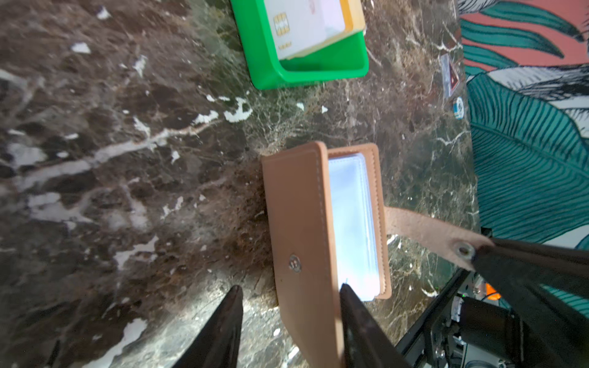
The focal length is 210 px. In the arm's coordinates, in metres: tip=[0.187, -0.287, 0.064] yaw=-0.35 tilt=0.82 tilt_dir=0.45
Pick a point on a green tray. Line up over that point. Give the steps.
Green tray: at (340, 62)
Going straight down, the gripper lands at: (238, 266)
Offset right in the picture: about 0.078 m
Offset up in the picture: about 0.149 m
Picture right, in the arm's axes = (cos(yaw), sin(yaw)) = (cos(-0.35), sin(-0.35)) = (0.939, -0.343)
Picture up, in the arm's axes = (-sin(yaw), cos(yaw)) = (0.343, 0.939)
Move = offset right * picture right + offset up * picture up = 0.078 * (0.939, -0.343) + 0.149 * (0.343, 0.939) = (0.124, 0.113) m
New position = tip + move = (0.187, -0.287) + (0.124, 0.113) = (0.311, -0.174) m
Length of the move = sqrt(0.124^2 + 0.113^2) = 0.168 m
Already lined up (within 0.02 m)? 0.168 >= 0.02, so no
